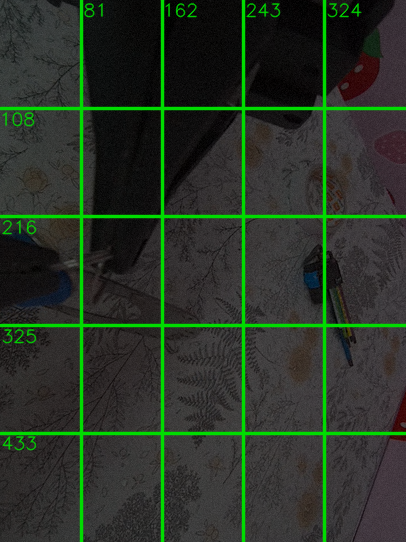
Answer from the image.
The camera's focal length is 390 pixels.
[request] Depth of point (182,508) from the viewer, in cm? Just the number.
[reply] 36.0
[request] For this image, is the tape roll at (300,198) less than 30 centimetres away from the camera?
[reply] nope
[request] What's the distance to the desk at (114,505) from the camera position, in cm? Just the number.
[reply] 32.4
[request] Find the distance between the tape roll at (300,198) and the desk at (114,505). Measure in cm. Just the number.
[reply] 36.4
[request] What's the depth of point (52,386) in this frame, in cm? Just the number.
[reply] 30.7
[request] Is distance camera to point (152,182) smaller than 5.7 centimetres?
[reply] nope
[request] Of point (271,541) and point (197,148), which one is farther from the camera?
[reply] point (271,541)
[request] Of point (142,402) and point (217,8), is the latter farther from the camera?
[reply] nope
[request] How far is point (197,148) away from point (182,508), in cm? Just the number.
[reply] 33.9
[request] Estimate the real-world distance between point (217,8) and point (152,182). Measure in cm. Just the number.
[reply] 4.5
